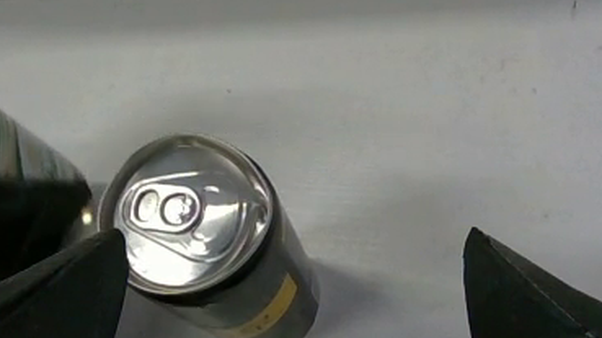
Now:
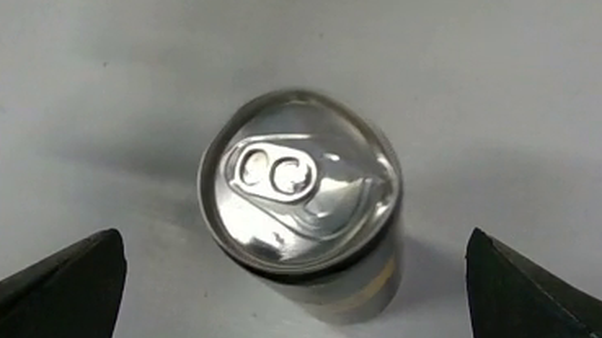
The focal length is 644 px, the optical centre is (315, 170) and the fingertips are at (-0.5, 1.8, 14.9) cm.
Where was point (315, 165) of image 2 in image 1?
[198, 198]
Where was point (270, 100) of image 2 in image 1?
[159, 146]
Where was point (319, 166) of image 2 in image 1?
[201, 198]
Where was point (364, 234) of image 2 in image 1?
[246, 251]
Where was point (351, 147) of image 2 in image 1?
[230, 179]
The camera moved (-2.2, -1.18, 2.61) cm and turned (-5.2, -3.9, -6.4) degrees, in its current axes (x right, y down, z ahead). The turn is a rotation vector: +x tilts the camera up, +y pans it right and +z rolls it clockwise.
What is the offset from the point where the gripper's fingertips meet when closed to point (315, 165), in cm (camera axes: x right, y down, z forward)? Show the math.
Same point in image 1: (198, 198)
Lens distortion: small
Corrected for the turn = (198, 198) rotated by (5.2, 3.9, 6.4) degrees = (244, 129)
Disparity in x = 244 - 315 = -71 px
Pixels from centre = 244 - 315 = -71 px
Depth = (focal length × move right - pixels from centre × move ahead) / disparity = (644 × (-2.2) - (-71) × 2.61) / (-71) = (-1416.8 - (-185.31)) / (-71) = -1231.49 / (-71) = 17.3 cm
Right of the camera = (x - centre x) × depth / focal length = (315 - 315) × 17.3 / 644 = 0.0 cm
Down from the camera = (y - centre y) × depth / focal length = (165 - 170) × 17.3 / 644 = -0.1 cm
Offset = (right, down, depth) - fingertips = (0.0, -0.1, 17.3) - (-0.5, 1.8, 14.9) = (0.5, -1.9, 2.4) cm
Between the fingers? no
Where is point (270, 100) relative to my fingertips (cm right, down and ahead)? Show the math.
Same point in image 1: (159, 146)
Lens distortion: small
Corrected for the turn = (159, 146) rotated by (5.2, 3.9, 6.4) degrees = (210, 73)
Disparity in x = 210 - 270 = -60 px
Pixels from centre = 210 - 315 = -105 px
Depth = (focal length × move right - pixels from centre × move ahead) / disparity = (644 × (-2.2) - (-105) × 2.61) / (-60) = (-1416.8 - (-274.05)) / (-60) = -1142.75 / (-60) = 19.0 cm
Right of the camera = (x - centre x) × depth / focal length = (270 - 315) × 19.0 / 644 = -1.3 cm
Down from the camera = (y - centre y) × depth / focal length = (100 - 170) × 19.0 / 644 = -2.1 cm
Offset = (right, down, depth) - fingertips = (-1.3, -2.1, 19.0) - (-0.5, 1.8, 14.9) = (-0.8, -3.9, 4.1) cm
Between the fingers? no
